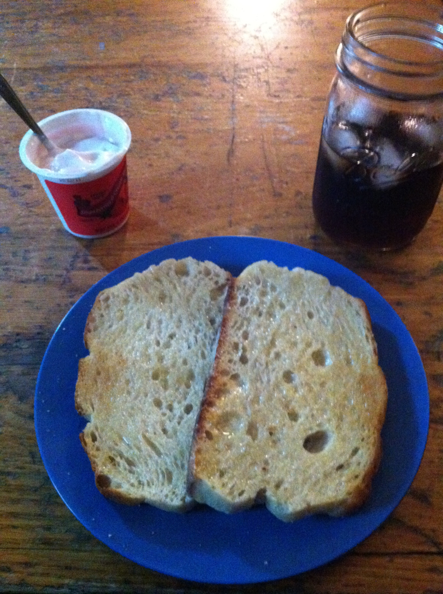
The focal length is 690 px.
1. Would the blue plate go between two walls 15 centimetres apart? (yes/no)
no
2. Tell me the actual length of the yogurt cup. Measure in centimetres. Tell me briefly.
Around 8.9 centimetres long.
3. Is it the blue plate or the yogurt cup that's farther from the camera? Answer in a sentence.
The yogurt cup is the farther one.
4. How about the yogurt cup, does it exceed 10 centimetres across? (yes/no)
no
